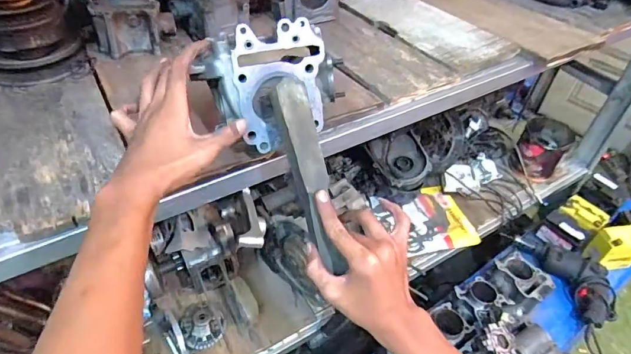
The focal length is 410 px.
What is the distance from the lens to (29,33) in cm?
55.6

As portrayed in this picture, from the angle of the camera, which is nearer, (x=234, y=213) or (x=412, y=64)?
(x=412, y=64)

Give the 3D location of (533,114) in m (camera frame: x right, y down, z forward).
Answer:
(1.182, -0.337, 2.224)

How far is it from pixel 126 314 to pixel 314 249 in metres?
0.19

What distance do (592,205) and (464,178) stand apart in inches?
13.93

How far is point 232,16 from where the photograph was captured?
709mm

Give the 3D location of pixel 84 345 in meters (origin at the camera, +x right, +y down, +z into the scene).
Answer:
(-0.157, 0.115, 0.275)

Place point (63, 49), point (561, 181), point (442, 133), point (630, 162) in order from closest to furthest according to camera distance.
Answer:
point (63, 49)
point (442, 133)
point (561, 181)
point (630, 162)

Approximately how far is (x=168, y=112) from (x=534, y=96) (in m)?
2.27

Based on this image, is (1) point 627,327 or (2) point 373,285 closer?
(2) point 373,285

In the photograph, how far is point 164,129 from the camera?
0.39m

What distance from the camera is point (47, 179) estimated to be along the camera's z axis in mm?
446

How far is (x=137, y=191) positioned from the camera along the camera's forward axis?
35.3cm

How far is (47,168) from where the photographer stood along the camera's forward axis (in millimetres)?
460

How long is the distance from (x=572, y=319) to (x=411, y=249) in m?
0.42

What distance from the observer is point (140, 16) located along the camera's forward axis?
62.7cm

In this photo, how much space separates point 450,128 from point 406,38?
55.2cm

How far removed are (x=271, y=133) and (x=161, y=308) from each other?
2.178 feet

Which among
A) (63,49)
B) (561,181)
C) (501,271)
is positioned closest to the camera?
(63,49)

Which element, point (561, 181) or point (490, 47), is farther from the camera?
point (561, 181)

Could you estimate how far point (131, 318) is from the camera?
30.9cm

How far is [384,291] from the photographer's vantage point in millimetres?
394

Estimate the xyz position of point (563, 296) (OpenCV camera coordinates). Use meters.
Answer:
(0.640, 0.308, 1.057)
